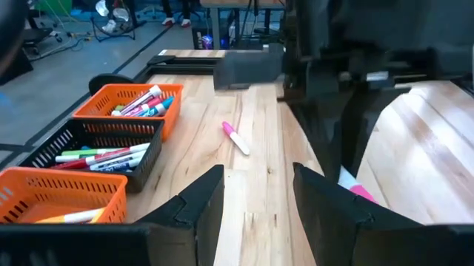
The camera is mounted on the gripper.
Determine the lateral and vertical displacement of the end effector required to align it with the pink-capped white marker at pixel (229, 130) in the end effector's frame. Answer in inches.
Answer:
left 1 in; down 3 in
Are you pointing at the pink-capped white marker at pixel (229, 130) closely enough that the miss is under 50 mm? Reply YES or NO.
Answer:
NO
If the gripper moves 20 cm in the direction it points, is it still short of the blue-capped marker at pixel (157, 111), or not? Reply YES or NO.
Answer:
YES
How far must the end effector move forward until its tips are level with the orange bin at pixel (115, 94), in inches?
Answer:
14 in
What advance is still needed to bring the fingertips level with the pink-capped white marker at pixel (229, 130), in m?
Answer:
0.29 m
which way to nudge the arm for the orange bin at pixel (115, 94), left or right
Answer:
left
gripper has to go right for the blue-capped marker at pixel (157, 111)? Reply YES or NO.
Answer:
NO
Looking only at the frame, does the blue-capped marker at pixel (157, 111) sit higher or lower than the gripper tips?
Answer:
higher
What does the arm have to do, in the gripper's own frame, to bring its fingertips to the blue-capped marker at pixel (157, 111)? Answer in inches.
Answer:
left 6 in; down 2 in; forward 12 in
